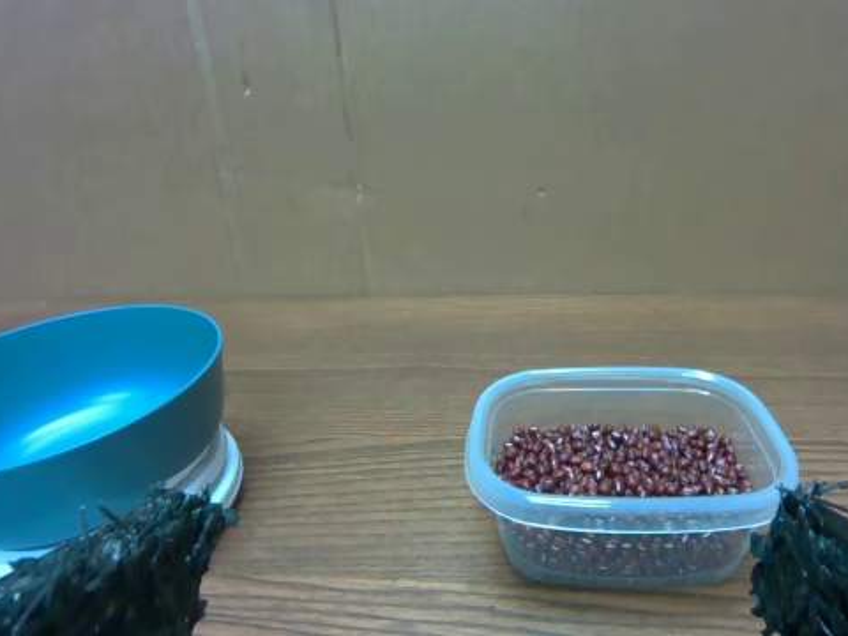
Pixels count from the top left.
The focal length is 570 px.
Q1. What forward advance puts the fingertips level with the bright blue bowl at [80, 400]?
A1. 9.6 inches forward.

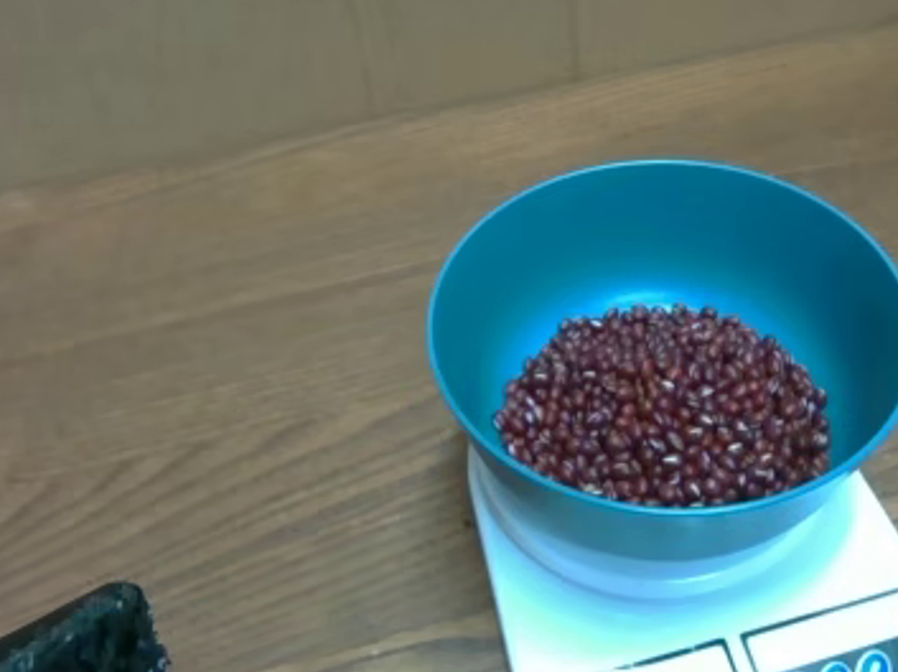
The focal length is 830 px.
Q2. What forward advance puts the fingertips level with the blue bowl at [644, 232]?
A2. 10.7 inches forward.

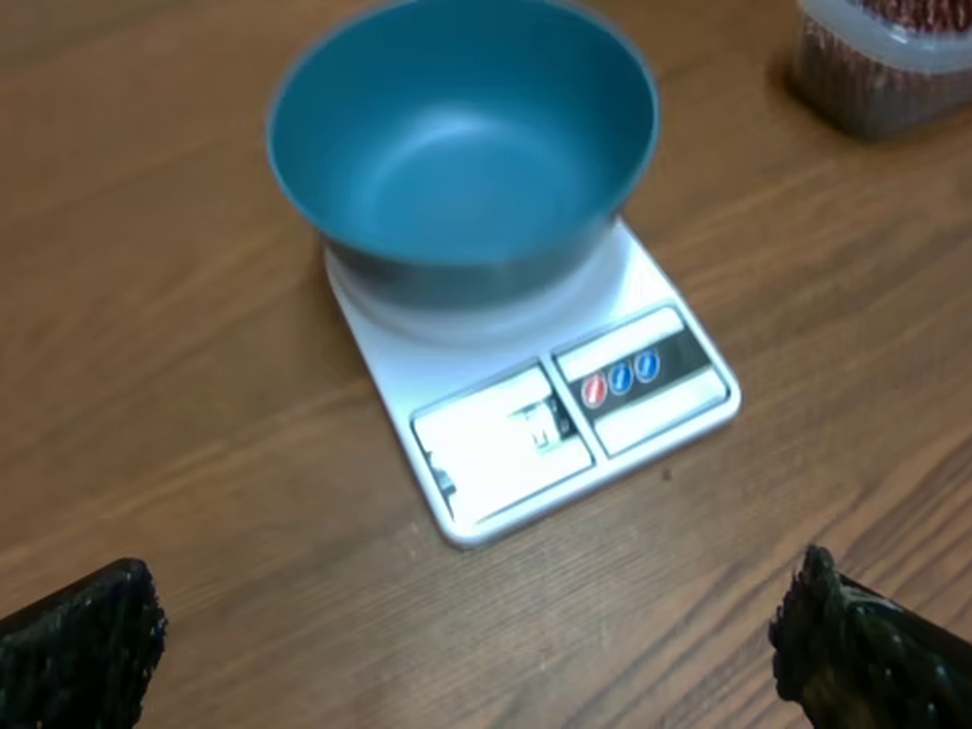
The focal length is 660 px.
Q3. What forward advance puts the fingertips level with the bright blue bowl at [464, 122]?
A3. 12.2 inches forward.

